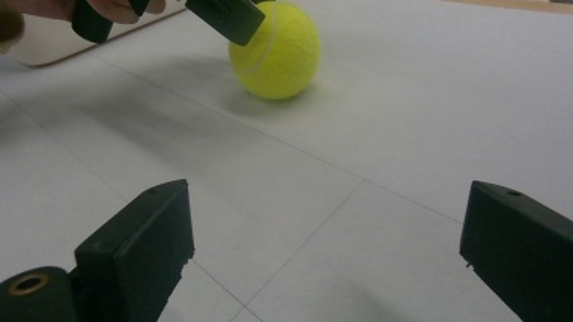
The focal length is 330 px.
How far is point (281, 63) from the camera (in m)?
0.213
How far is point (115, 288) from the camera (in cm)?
6.1
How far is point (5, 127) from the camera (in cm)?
26.0
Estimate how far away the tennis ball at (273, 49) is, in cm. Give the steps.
Physical size ~ 4.7 cm
Endpoints: (254, 35), (311, 76)
Size in pixels = sqrt((311 - 254)**2 + (76 - 35)**2) = 70 px
Distance = focal length * physical size / size in pixels = 330 * 4.7 / 70 = 22.2 cm
